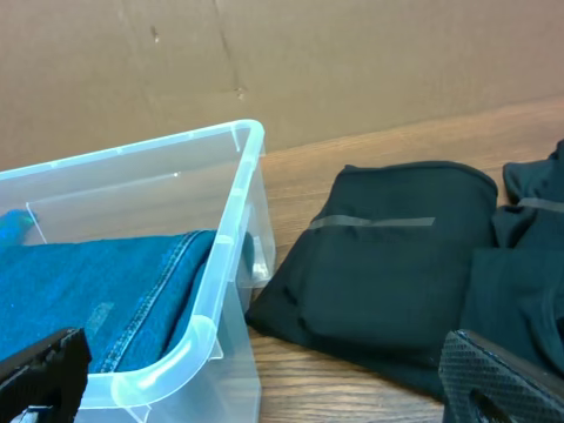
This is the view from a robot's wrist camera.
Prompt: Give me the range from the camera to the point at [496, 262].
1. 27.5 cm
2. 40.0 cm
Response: 1

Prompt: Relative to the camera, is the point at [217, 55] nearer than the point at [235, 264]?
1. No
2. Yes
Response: 1

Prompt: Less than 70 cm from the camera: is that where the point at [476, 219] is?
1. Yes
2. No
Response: 1

